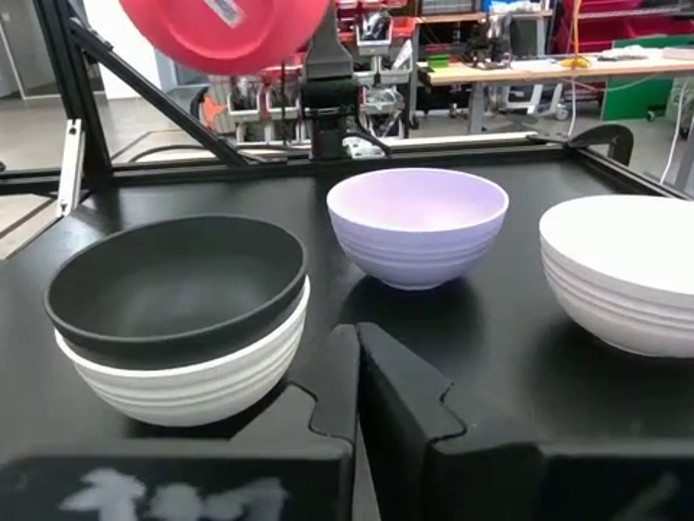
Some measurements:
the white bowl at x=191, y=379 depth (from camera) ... 22.1 cm
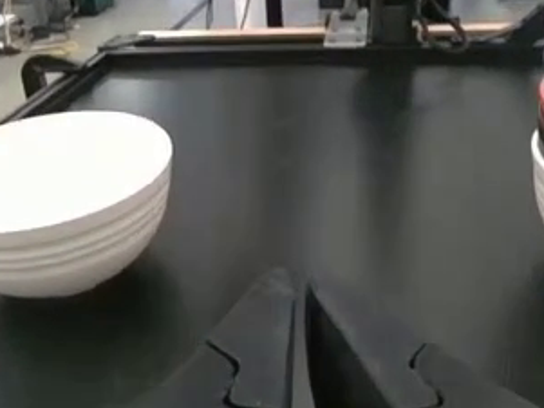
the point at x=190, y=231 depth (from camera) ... 40.6 cm
